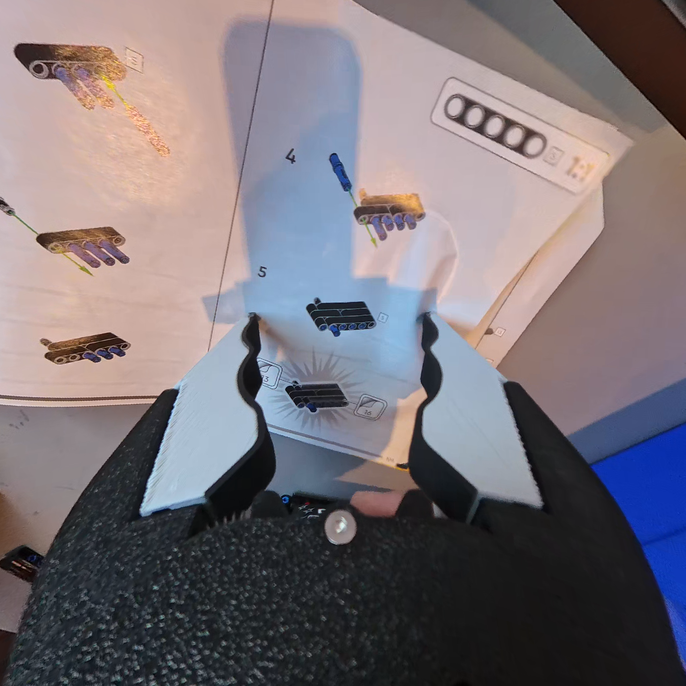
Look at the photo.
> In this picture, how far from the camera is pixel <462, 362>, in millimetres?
I'd say 100 mm.
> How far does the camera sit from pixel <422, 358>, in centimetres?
It's 16.1 cm away.
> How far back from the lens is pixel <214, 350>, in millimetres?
Roughly 104 mm.
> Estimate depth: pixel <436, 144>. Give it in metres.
Close to 0.119 m.
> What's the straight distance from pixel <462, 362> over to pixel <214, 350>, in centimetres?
Just about 8.8 cm.
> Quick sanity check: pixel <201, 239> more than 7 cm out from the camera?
yep
